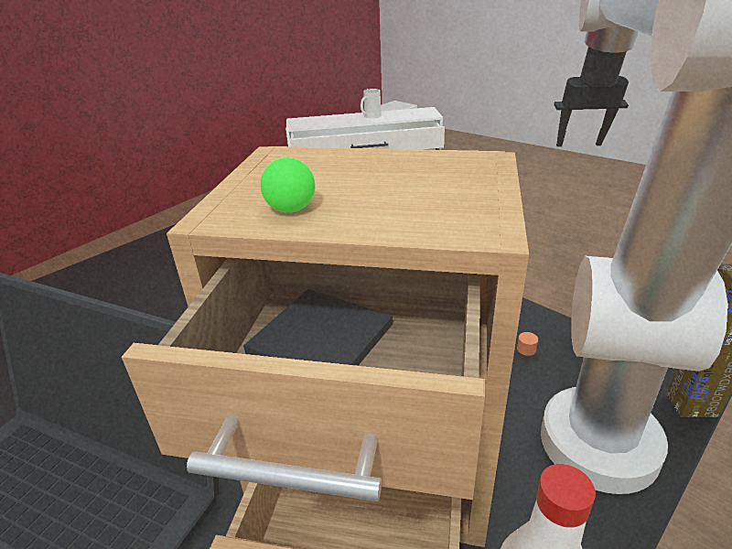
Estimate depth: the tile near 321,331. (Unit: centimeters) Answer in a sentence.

Along the camera's viewing axis, the tile near 321,331 is 40.6 cm out.

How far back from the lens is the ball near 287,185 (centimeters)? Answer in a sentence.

From where the picture was taken, the ball near 287,185 is about 35.2 cm away.

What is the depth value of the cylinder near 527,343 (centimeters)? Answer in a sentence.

The depth of the cylinder near 527,343 is 70.8 cm.

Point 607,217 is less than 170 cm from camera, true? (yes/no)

no

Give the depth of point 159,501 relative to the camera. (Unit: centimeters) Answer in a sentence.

Relative to the camera, point 159,501 sits at a depth of 53.9 cm.

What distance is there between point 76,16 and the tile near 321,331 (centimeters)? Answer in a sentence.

Point 76,16 and the tile near 321,331 sit about 236.4 cm from each other.

